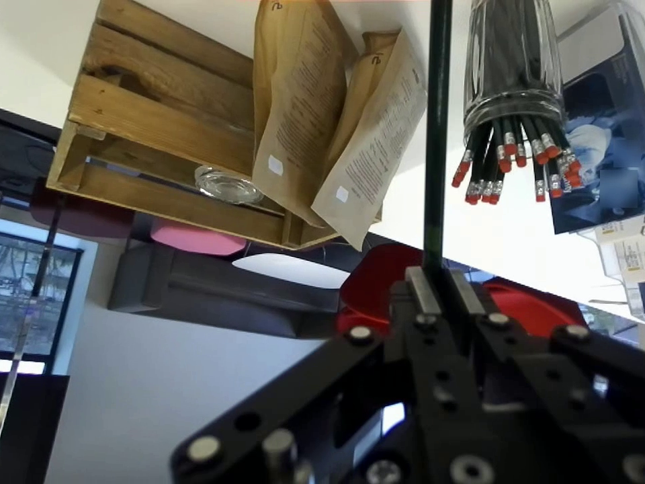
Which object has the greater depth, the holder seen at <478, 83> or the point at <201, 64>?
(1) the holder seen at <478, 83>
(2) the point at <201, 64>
(2) the point at <201, 64>

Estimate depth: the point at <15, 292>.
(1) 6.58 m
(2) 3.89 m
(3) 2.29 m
(2) 3.89 m

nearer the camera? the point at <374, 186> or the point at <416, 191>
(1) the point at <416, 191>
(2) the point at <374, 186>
(2) the point at <374, 186>

